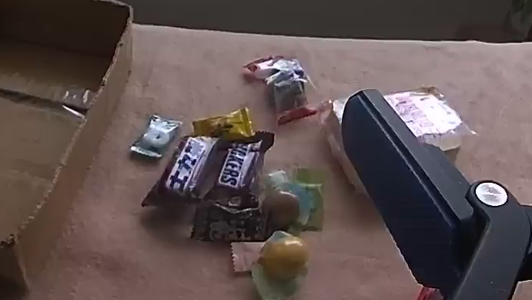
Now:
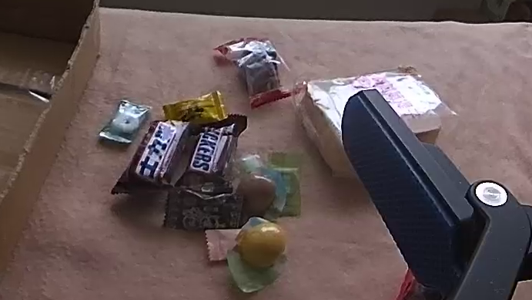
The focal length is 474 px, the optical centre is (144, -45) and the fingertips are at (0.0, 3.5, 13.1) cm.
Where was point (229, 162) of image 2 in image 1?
[256, 177]
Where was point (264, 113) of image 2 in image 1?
[290, 130]
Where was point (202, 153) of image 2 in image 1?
[229, 169]
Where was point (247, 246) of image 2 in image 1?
[270, 258]
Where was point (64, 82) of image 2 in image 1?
[99, 97]
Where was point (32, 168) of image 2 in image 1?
[67, 180]
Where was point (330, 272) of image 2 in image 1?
[348, 284]
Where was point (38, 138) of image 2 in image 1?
[73, 152]
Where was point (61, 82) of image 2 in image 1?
[95, 98]
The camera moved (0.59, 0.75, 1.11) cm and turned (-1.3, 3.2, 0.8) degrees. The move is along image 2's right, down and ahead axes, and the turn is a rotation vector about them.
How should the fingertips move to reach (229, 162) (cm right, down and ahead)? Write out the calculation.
Match in image 1: (256, 177)
Lens distortion: too large to triangulate
Depth by eye ≈ 30.2 cm
Right of the camera ≈ 5.9 cm
Down from the camera ≈ 14.3 cm
From the fingertips = (right, down, depth) − fingertips = (5.9, 14.3, 30.2) − (0.0, 3.5, 13.1) = (5.9, 10.8, 17.1) cm
Between the fingers? no
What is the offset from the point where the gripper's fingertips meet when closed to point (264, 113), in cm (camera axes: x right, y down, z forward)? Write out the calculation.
Match in image 1: (290, 130)
Lens distortion: too large to triangulate
Depth by eye ≈ 36.3 cm
Right of the camera ≈ 9.8 cm
Down from the camera ≈ 12.9 cm
From the fingertips = (right, down, depth) − fingertips = (9.8, 12.9, 36.3) − (0.0, 3.5, 13.1) = (9.8, 9.4, 23.2) cm
Between the fingers? no
